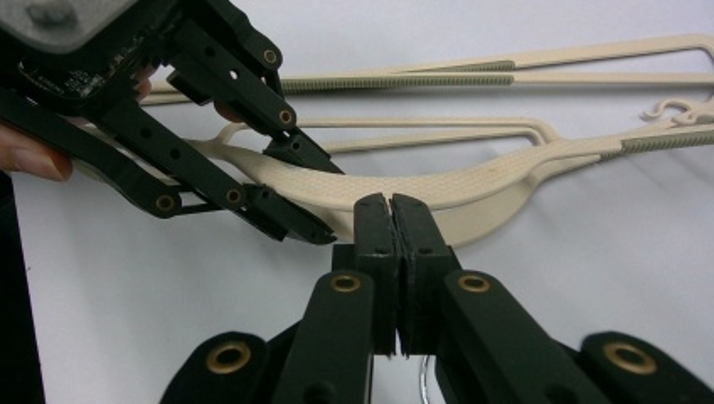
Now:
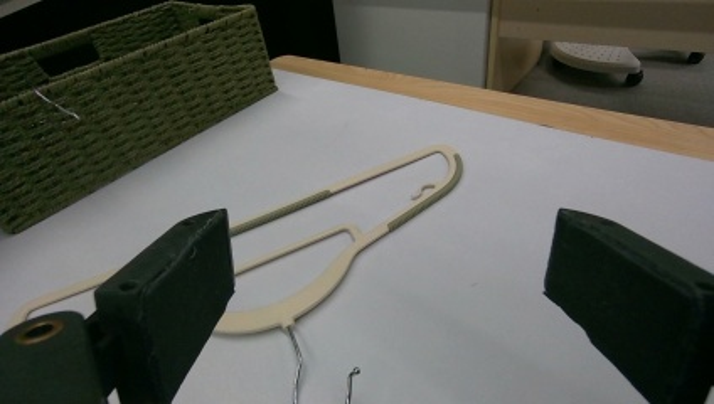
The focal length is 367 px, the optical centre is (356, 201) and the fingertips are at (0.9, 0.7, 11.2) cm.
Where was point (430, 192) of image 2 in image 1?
[677, 117]
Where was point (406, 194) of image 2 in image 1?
[635, 107]
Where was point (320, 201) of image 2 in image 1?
[495, 74]
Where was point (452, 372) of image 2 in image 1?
out of view
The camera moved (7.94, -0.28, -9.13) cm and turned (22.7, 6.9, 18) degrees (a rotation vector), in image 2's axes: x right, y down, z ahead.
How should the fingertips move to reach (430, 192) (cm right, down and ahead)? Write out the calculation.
Same point in image 1: (677, 117)
Lens distortion: small
Without the rotation = (677, 117) rotated by (-22.7, -6.9, -18) degrees = (578, 187)
Shift in x = 578 - 430 = 148 px
Pixels from centre = 578 - 356 = 222 px
Depth = (focal length * move right - pixels from centre * move ahead) / shift = (367 * 7.94 - 222 * (-9.13)) / 148 = (2913.98 - (-2026.86)) / 148 = 4940.84 / 148 = 33.4 cm
Right of the camera = (x - centre x) * depth / focal length = (430 - 356) * 33.4 / 367 = 6.7 cm
Down from the camera = (y - centre y) * depth / focal length = (192 - 201) * 33.4 / 367 = -0.8 cm
From the fingertips = (right, down, depth) - fingertips = (6.7, -0.8, 33.4) - (0.9, 0.7, 11.2) = (5.8, -1.5, 22.2) cm
Would closing now pinch that exact spot? no
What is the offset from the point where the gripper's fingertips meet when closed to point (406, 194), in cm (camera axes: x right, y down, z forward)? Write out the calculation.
Same point in image 1: (635, 107)
Lens distortion: small
Without the rotation = (635, 107) rotated by (-22.7, -6.9, -18) degrees = (543, 189)
Shift in x = 543 - 406 = 137 px
Pixels from centre = 543 - 356 = 187 px
Depth = (focal length * move right - pixels from centre * move ahead) / shift = (367 * 7.94 - 187 * (-9.13)) / 137 = (2913.98 - (-1707.31)) / 137 = 4621.29 / 137 = 33.7 cm
Right of the camera = (x - centre x) * depth / focal length = (406 - 356) * 33.7 / 367 = 4.6 cm
Down from the camera = (y - centre y) * depth / focal length = (194 - 201) * 33.7 / 367 = -0.6 cm
From the fingertips = (right, down, depth) - fingertips = (4.6, -0.6, 33.7) - (0.9, 0.7, 11.2) = (3.7, -1.3, 22.5) cm
Would closing now pinch that exact spot? no
